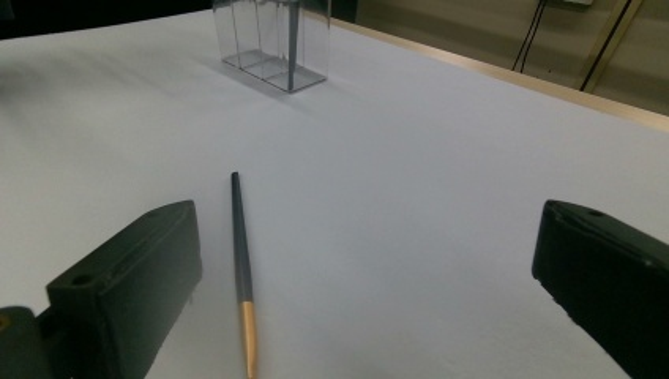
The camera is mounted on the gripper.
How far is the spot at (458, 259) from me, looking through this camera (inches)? 7.5 in, roughly.
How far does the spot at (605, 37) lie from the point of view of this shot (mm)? The camera is 1174 mm from the spot at (605, 37).
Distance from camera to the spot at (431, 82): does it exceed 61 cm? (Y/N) N.
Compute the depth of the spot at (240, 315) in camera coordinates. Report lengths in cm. Approximately 16.2 cm.
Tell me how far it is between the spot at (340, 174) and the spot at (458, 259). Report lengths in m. 0.100 m or so.
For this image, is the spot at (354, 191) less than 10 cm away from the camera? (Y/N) N.
